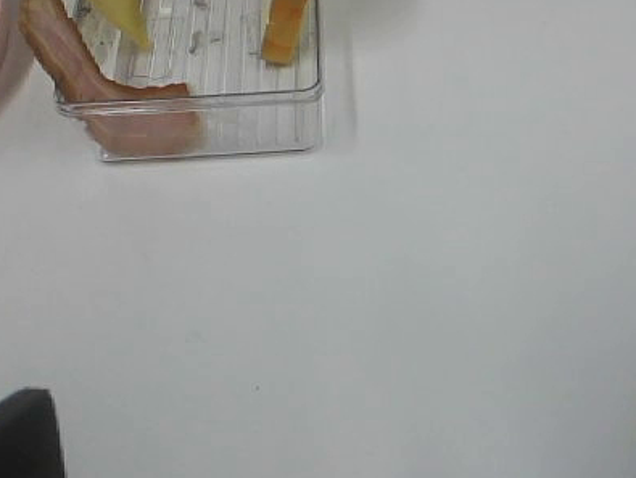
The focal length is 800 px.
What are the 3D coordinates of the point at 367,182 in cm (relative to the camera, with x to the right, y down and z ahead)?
(2.6, -3.0, 42.1)

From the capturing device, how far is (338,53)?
477 millimetres

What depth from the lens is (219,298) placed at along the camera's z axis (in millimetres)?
388

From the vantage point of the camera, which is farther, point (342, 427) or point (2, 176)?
point (2, 176)

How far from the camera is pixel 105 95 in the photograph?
41.2 centimetres

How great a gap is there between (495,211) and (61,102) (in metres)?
0.224

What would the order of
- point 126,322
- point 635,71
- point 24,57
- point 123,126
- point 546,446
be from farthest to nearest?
1. point 24,57
2. point 635,71
3. point 123,126
4. point 126,322
5. point 546,446

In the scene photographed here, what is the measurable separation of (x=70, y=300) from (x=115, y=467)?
89 millimetres

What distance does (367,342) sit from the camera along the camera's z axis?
37.0 centimetres

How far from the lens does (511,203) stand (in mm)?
408

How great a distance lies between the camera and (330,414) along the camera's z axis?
1.154ft

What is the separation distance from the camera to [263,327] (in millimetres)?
378

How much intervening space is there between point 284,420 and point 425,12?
0.893 ft

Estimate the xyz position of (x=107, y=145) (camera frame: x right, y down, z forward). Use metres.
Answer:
(-0.112, -0.050, 0.432)

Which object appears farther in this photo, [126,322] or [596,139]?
[596,139]

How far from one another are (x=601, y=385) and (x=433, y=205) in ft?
0.392

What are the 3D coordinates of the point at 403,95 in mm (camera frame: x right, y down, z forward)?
(49, -82, 455)

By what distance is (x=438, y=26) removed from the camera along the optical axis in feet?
1.589

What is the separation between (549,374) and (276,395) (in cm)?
12.1

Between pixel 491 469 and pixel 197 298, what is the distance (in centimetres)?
15.6

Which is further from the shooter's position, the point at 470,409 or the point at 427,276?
the point at 427,276

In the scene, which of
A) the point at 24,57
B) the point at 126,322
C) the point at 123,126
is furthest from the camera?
the point at 24,57

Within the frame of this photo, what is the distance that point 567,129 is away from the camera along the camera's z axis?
433mm
